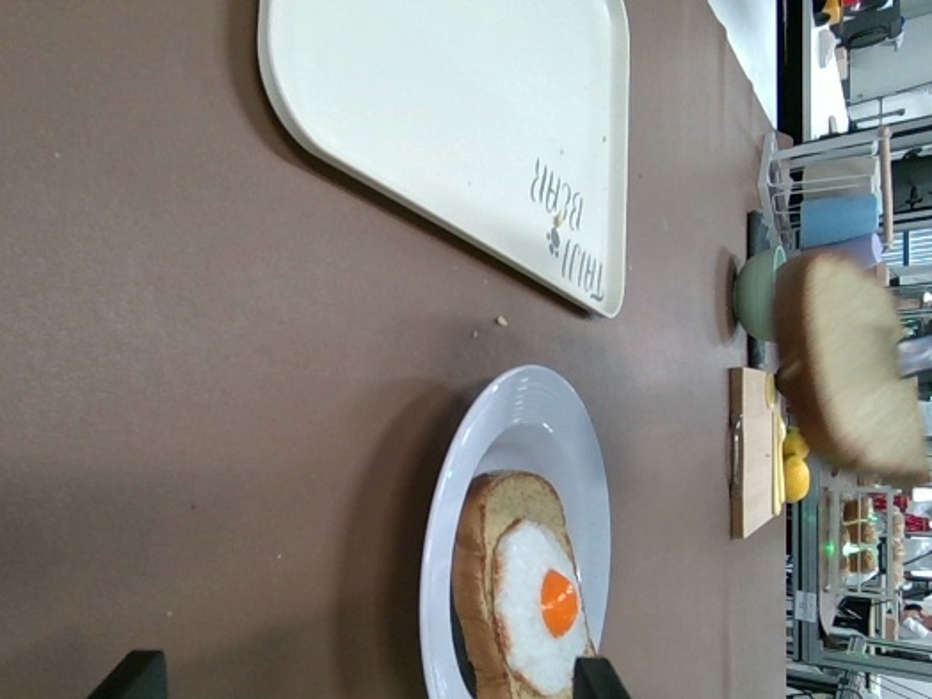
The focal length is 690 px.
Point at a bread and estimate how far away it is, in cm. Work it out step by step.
Location: (854, 404)
Endpoints: (825, 252), (861, 469)
Size in the image = sqrt((861 - 825)^2 + (469 - 252)^2) = 220 px
Physical size ≈ 11.3 cm
Distance = focal length * physical size / size in the image = 690 * 11.3 / 220 = 35.4 cm
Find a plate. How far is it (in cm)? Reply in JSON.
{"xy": [529, 422], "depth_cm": 37.9}
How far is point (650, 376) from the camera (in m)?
0.65
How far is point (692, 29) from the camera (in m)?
0.78
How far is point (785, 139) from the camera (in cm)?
123.2
